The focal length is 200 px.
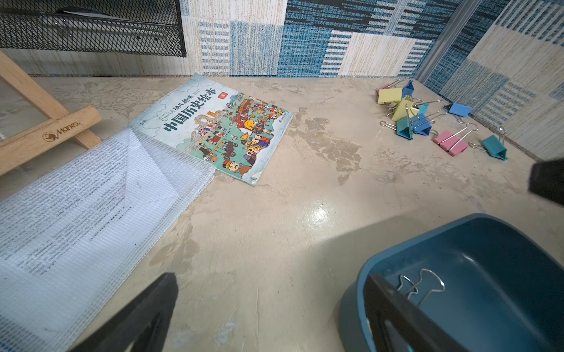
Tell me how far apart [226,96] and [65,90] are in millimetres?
277

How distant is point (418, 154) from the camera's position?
0.396 meters

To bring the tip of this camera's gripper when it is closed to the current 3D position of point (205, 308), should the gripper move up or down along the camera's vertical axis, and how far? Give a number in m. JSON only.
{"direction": "down", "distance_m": 0.070}

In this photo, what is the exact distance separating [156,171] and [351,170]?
295mm

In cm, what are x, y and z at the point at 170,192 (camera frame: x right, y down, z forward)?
(-12.9, 2.6, 24.9)

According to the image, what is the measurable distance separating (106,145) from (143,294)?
27.4cm

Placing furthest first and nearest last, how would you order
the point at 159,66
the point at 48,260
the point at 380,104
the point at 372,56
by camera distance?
the point at 372,56 → the point at 380,104 → the point at 159,66 → the point at 48,260

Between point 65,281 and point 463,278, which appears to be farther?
point 463,278

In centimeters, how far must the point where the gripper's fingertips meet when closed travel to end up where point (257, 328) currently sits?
12.0

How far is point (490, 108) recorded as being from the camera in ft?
1.803

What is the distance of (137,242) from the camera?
0.677 feet

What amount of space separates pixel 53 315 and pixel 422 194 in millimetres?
459

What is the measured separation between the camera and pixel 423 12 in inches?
21.70

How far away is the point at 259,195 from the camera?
0.270 metres

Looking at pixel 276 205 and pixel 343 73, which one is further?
pixel 343 73

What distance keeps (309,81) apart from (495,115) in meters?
0.522

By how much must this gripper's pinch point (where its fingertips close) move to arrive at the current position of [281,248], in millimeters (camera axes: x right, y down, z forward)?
(9, 35, 134)

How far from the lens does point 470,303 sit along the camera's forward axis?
0.223 m

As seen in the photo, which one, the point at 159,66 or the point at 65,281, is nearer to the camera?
the point at 65,281

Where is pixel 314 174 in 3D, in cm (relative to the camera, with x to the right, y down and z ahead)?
(6.5, 0.7, 31.3)

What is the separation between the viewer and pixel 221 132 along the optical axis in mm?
330

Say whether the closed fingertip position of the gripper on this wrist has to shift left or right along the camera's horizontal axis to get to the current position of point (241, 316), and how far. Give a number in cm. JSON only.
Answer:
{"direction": "left", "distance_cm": 3.0}

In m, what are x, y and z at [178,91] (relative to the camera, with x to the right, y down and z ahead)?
(-0.181, -0.142, 0.377)

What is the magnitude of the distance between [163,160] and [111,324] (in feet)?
0.799

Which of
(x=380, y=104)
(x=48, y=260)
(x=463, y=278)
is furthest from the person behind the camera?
(x=380, y=104)

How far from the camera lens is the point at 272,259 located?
0.722ft

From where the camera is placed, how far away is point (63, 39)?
0.285 metres
